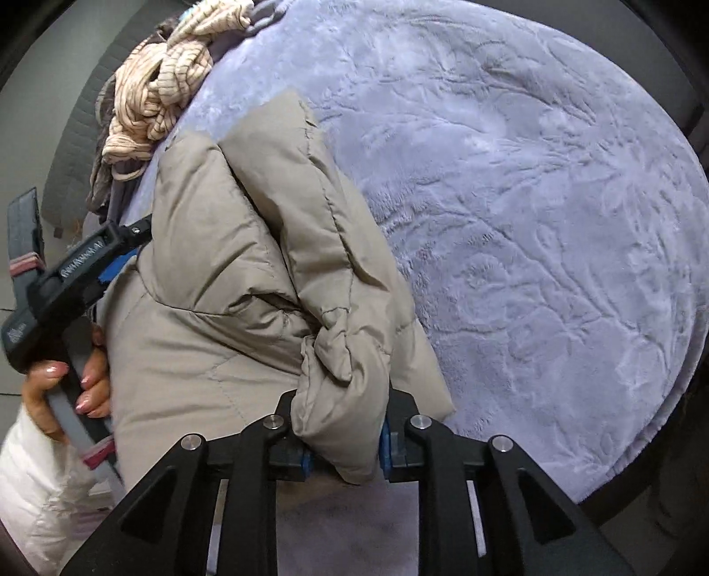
- camera distance: the spot at pixel (203, 345) less than the spot at pixel (355, 286)?
- No
- Need depth of the spot at pixel (155, 134) from the camera.
- 18.1in
- depth check: the spot at pixel (395, 100) beyond the spot at pixel (330, 391)?
- Yes
- Judge whether the spot at pixel (336, 499) lies more than 9.8in away from the camera.
- No
- Let me know the depth of the spot at pixel (545, 180).
- 4.3in
